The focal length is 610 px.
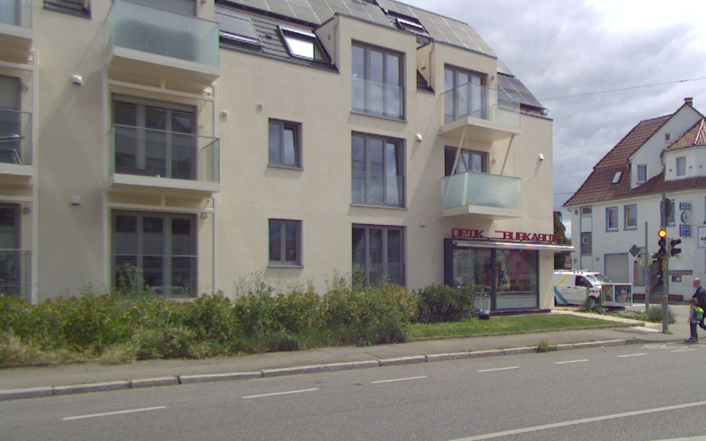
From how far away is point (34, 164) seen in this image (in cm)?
1517

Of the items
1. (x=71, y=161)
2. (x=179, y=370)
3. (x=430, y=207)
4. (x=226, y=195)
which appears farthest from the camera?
(x=430, y=207)

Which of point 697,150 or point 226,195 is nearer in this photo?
point 226,195

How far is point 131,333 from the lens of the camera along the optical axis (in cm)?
1133

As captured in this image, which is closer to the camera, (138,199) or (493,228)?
(138,199)

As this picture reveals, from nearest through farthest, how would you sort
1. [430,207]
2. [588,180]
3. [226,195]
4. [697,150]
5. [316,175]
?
1. [226,195]
2. [316,175]
3. [430,207]
4. [697,150]
5. [588,180]

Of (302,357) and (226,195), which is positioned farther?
(226,195)

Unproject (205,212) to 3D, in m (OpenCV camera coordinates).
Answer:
(-3.84, -0.18, 16.92)

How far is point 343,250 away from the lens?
18.8 m

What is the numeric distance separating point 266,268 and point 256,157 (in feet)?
9.87

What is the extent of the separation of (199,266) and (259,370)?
23.0 feet

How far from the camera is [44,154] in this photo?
15296 millimetres

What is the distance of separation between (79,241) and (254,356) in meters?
6.43

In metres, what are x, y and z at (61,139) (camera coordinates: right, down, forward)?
(-6.69, -1.76, 15.47)

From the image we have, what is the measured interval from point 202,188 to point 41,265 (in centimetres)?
392

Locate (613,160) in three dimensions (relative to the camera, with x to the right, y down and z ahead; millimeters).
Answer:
(20296, -4556, 45698)

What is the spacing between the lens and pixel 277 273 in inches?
698

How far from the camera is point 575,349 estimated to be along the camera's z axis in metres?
13.0

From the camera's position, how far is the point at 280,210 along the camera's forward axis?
58.7 feet

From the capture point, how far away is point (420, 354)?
11835 millimetres

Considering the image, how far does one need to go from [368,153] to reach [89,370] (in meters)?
14.2

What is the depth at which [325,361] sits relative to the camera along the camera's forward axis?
10900mm

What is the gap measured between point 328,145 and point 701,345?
457 inches
